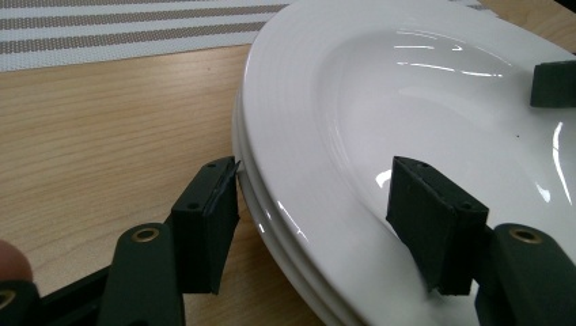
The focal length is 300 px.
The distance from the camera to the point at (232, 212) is 9 cm.
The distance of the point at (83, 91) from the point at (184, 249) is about 13 cm.
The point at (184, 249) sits 7 cm from the camera.
